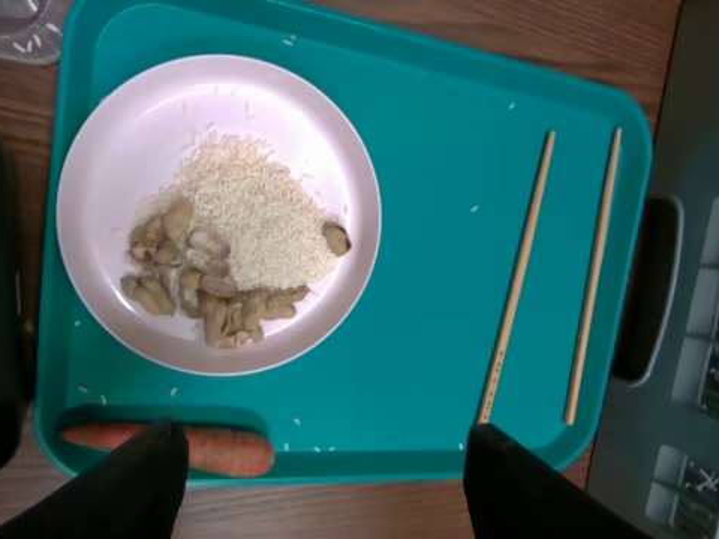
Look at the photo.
Is the white plate @ (228, 95) too broad to fit between fingers with a 10 in opening? True or false? False.
If the robot picked up the tray @ (364, 409), which horizontal direction would it need to carry it to reach the carrot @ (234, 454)? Left.
State which way the white plate @ (228, 95) must move sideways for it to be horizontally centred in the photo. Right.
